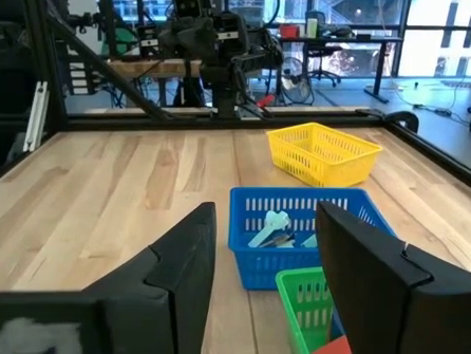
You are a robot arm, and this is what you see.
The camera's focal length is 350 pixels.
- Before grasping, in my camera's picture, do I need to go up or down to point straight at the blue basket at [262, 262]?
1. up
2. down
- 2
- fingertips to the blue basket at [262, 262], forward component along the gripper's axis only?
1. 1.605 metres
2. 0.159 metres
3. 0.343 metres
4. 0.742 metres
- 2
